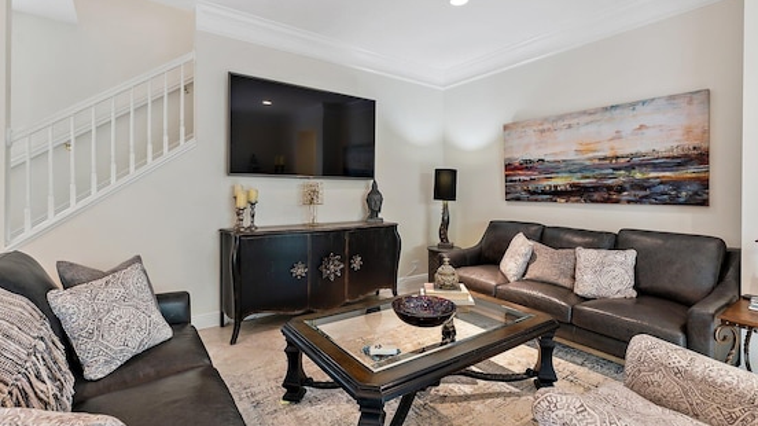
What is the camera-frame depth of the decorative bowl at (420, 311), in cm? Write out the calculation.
Edges: (392, 309), (455, 309)
Real span across the view ≈ 35.0 cm
Span in pixels = 455 - 392 = 63 px
Focal length ≈ 380 px
Distance = focal length * real span / span in pixels = 380 * 35.0 / 63 = 211.1 cm
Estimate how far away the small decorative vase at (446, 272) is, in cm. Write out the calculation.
Edges: (446, 255), (446, 290)
Real span across the view ≈ 23.2 cm
Span in pixels = 290 - 255 = 35 px
Distance = focal length * real span / span in pixels = 380 * 23.2 / 35 = 251.9 cm
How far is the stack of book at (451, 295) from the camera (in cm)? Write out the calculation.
Edges: (420, 292), (471, 293)
Real span across the view ≈ 32.3 cm
Span in pixels = sqrt((471 - 420)^2 + (293 - 292)^2) = 51 px
Distance = focal length * real span / span in pixels = 380 * 32.3 / 51 = 240.7 cm
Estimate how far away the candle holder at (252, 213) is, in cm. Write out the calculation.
Edges: (252, 202), (252, 230)
Real span across the view ≈ 24.2 cm
Span in pixels = 230 - 202 = 28 px
Distance = focal length * real span / span in pixels = 380 * 24.2 / 28 = 328.4 cm
